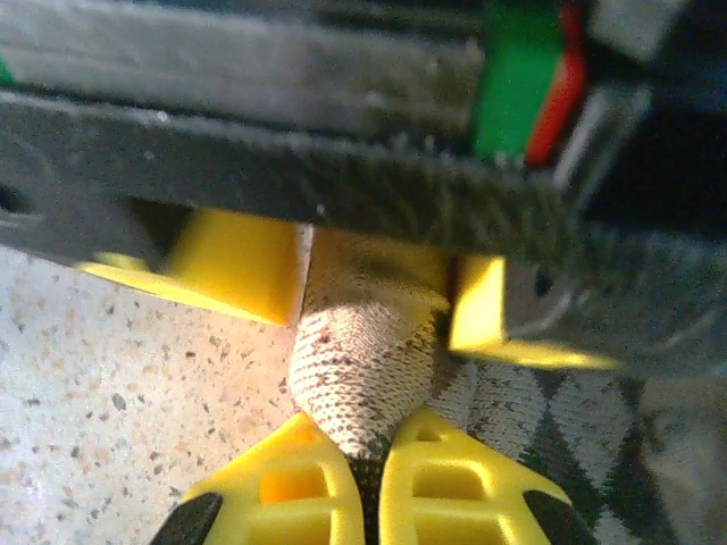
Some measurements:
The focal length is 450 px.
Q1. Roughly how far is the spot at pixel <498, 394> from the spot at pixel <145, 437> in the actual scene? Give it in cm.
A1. Roughly 9.4 cm

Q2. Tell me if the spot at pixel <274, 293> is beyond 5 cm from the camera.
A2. Yes

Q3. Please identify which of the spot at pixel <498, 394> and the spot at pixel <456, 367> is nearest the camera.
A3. The spot at pixel <456, 367>

